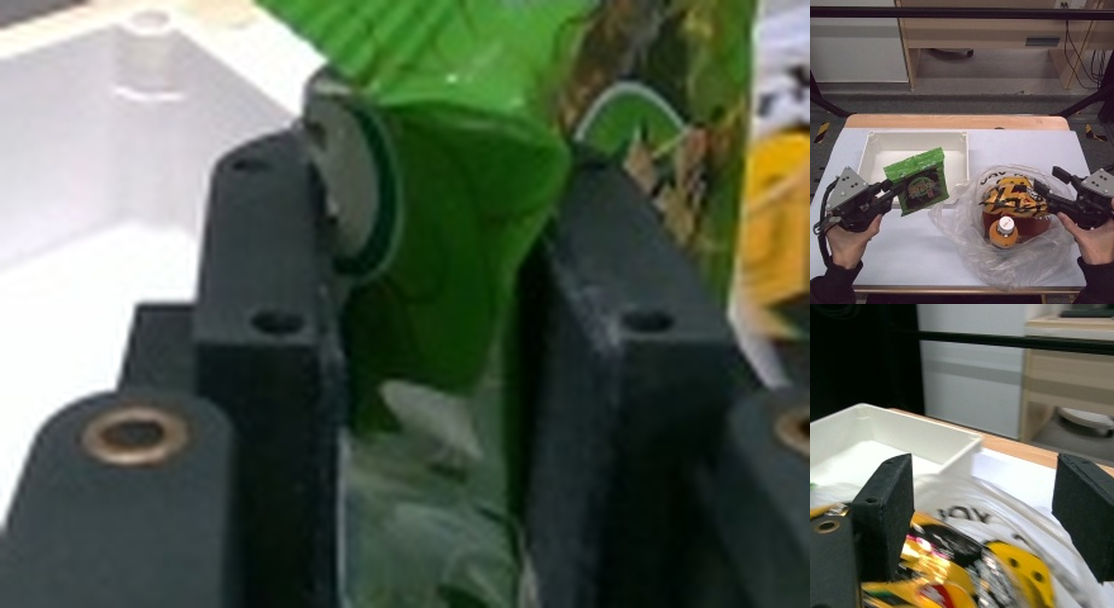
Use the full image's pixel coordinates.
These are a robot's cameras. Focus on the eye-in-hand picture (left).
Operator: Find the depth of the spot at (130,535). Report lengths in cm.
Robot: ~6 cm
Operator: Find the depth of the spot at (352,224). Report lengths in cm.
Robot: ~9 cm
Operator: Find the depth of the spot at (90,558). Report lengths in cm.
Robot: ~6 cm
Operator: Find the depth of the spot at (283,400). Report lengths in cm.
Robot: ~8 cm
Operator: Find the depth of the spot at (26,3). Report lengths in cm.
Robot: ~177 cm
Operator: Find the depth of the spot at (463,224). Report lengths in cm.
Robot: ~8 cm
